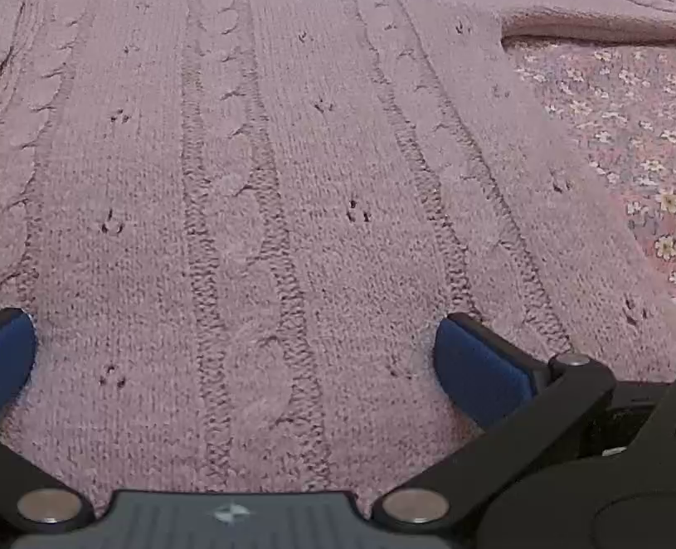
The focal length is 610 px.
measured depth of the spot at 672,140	240 mm.
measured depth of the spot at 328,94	221 mm.
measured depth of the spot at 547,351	152 mm.
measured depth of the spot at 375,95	223 mm.
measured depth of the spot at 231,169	187 mm.
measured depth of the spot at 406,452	134 mm.
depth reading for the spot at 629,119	247 mm.
